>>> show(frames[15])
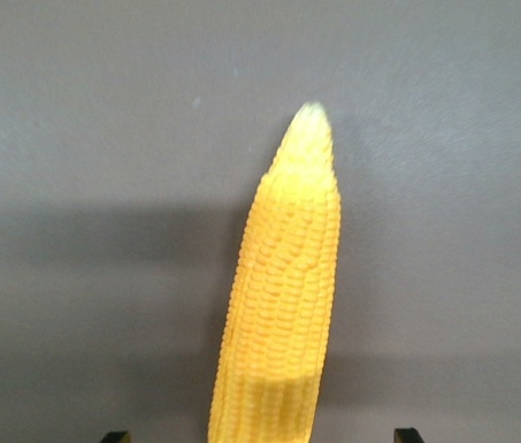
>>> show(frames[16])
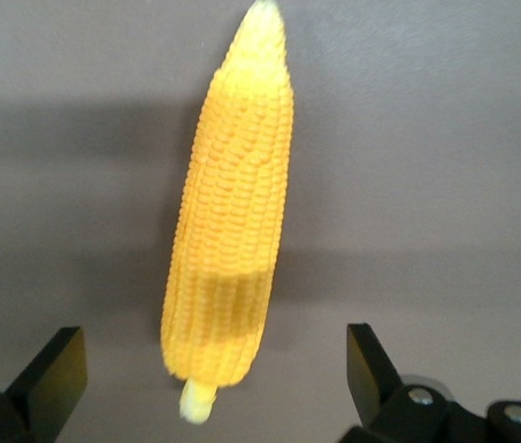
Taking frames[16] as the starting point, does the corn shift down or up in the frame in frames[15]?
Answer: down
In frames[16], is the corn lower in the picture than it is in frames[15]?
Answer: no
